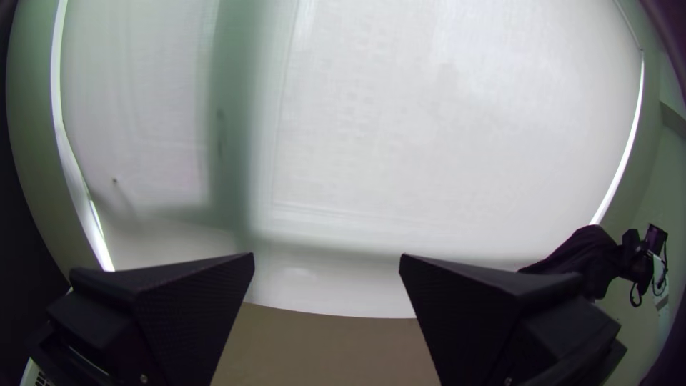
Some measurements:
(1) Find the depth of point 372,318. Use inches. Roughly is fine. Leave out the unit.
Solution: 23
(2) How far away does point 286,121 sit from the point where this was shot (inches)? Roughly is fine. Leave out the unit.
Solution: 15
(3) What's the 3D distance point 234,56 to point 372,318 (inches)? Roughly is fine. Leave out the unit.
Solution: 26
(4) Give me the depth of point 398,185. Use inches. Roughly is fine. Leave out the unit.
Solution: 18
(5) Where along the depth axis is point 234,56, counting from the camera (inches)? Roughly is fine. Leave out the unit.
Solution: 13
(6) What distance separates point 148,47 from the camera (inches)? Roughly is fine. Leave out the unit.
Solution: 11
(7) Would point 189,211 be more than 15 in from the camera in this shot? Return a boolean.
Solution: true
